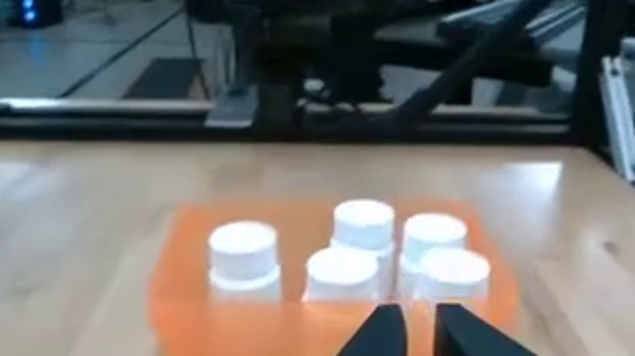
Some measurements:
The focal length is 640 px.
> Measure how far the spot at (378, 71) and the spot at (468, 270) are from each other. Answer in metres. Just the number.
0.814
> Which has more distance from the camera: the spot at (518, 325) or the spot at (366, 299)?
spot at (518, 325)
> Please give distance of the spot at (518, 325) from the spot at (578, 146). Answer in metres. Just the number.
0.393
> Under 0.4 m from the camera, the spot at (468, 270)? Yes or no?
yes
